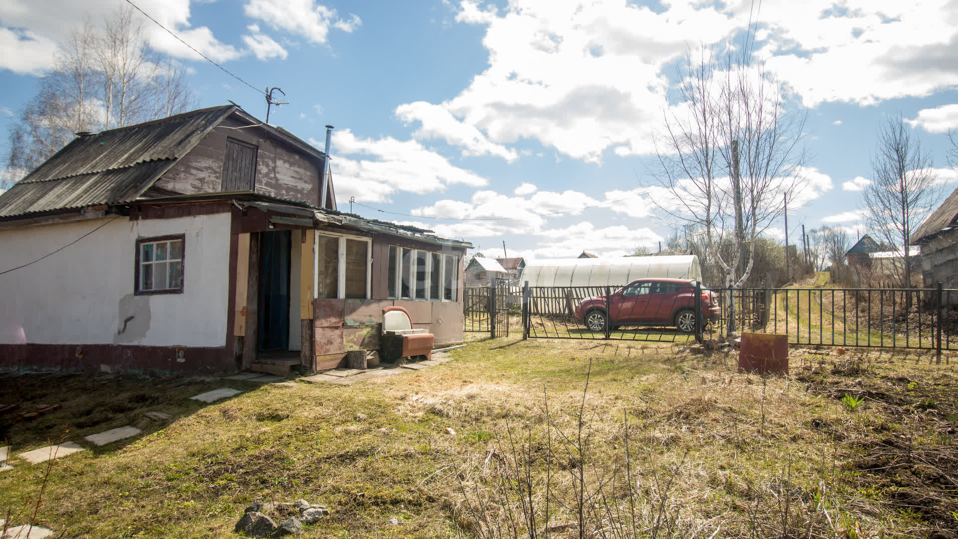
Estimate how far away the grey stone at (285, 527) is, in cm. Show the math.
Opposite edges: (272, 533), (302, 527)
True span ≈ 18.3 cm
Span in the image = sqrt((302 - 272)^2 + (533 - 527)^2) = 31 px
Focal length ≈ 490 px
Depth = focal length * true span / span in the image = 490 * 18.3 / 31 = 289.3 cm
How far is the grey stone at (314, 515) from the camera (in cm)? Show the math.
Opposite edges: (301, 521), (327, 508)
True span ≈ 18.6 cm
Span in the image = sqrt((327 - 301)^2 + (521 - 508)^2) = 29 px
Depth = focal length * true span / span in the image = 490 * 18.6 / 29 = 314.3 cm
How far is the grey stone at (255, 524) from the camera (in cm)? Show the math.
Opposite edges: (236, 522), (275, 527)
True span ≈ 23.6 cm
Span in the image = sqrt((275 - 236)^2 + (527 - 522)^2) = 39 px
Depth = focal length * true span / span in the image = 490 * 23.6 / 39 = 296.5 cm
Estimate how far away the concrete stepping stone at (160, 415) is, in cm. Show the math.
Opposite edges: (145, 415), (172, 417)
True span ≈ 31.2 cm
Span in the image = sqrt((172 - 145)^2 + (417 - 415)^2) = 27 px
Depth = focal length * true span / span in the image = 490 * 31.2 / 27 = 566.2 cm
